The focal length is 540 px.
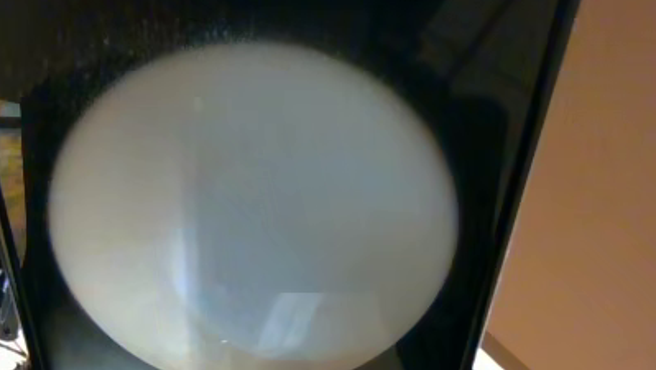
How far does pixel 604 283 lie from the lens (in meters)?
0.864

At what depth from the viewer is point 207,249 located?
0.071m

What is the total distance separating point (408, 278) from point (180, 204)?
3.4cm

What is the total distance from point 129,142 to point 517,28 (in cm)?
4.8

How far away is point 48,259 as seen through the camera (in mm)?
70

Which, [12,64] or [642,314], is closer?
[12,64]

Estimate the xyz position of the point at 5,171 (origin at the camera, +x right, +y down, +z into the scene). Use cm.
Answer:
(-4.2, -0.2, 6.5)

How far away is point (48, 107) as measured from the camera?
0.204ft

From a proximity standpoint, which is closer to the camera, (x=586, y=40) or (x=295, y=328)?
(x=295, y=328)

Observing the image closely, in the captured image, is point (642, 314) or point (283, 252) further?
point (642, 314)

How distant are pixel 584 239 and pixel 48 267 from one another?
0.906 m

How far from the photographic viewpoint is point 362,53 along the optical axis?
0.214 feet

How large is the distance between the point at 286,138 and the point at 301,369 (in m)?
0.037

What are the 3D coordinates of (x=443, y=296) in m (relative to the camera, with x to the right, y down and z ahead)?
(0.016, 0.016, 0.080)

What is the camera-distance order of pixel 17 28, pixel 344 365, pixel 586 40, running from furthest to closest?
pixel 586 40 > pixel 344 365 > pixel 17 28

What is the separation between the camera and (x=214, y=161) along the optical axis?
6.7 cm

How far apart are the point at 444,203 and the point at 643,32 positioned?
0.852m

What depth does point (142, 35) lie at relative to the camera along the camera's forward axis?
6.1 cm

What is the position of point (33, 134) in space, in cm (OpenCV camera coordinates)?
(-3.7, -0.6, 6.3)

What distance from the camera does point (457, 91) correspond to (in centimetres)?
6.8

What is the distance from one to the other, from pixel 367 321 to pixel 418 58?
3.8 cm

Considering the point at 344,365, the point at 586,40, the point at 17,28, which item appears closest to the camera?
the point at 17,28

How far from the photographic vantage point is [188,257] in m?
0.071
